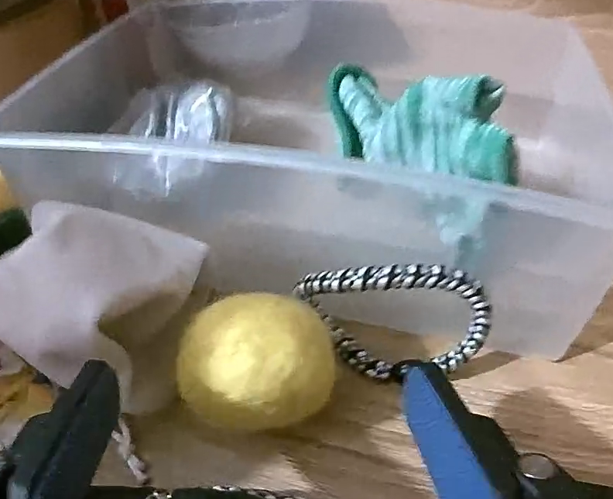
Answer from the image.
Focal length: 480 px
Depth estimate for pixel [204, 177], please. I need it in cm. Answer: Close to 14.3 cm.
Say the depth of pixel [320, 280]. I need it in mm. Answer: 145 mm.
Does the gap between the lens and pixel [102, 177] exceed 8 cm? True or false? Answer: True
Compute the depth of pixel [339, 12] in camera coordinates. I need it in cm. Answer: Roughly 23.7 cm.
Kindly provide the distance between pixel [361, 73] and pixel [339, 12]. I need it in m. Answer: 0.053 m or so.
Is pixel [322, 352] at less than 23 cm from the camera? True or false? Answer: True
